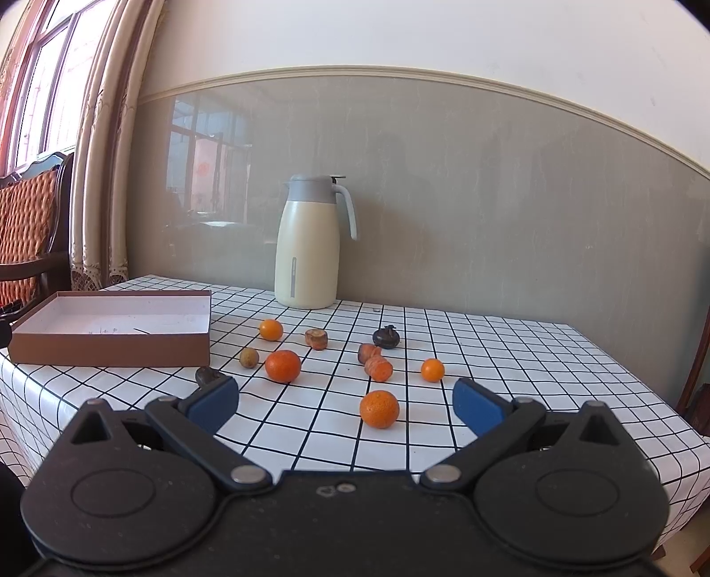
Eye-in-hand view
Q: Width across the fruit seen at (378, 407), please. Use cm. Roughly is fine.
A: Probably around 4 cm.
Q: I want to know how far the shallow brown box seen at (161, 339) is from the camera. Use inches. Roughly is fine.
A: The depth is 15 in.
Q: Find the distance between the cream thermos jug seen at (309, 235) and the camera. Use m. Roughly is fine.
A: Somewhere near 0.64 m.
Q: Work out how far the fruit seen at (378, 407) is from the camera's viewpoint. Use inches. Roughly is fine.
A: 12 in, roughly.
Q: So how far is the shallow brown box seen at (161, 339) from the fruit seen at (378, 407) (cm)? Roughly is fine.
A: Looks like 28 cm.
